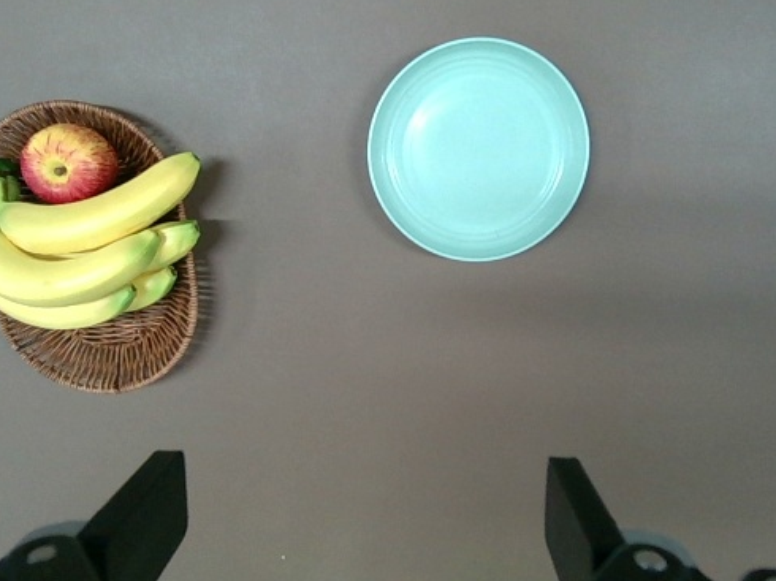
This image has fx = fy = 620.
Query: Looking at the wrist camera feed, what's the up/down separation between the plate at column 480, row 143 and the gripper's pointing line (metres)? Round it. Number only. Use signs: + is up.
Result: 0.13
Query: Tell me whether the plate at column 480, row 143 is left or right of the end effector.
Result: right
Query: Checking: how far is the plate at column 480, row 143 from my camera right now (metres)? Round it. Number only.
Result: 0.56
